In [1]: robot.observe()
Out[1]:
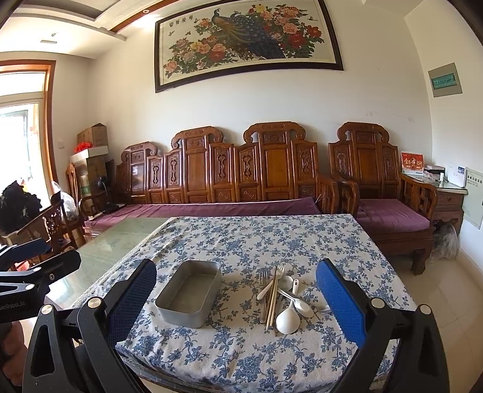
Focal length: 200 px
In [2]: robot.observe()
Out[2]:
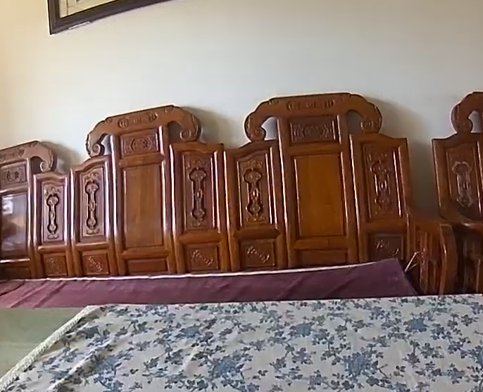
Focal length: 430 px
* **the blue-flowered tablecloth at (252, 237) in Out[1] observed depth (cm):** 79.4
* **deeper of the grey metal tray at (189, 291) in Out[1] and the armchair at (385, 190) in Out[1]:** armchair
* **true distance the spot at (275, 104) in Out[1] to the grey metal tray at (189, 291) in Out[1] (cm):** 156.8
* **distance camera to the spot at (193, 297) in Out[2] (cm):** 137.3
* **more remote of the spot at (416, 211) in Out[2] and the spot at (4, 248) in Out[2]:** spot at (4, 248) in Out[2]
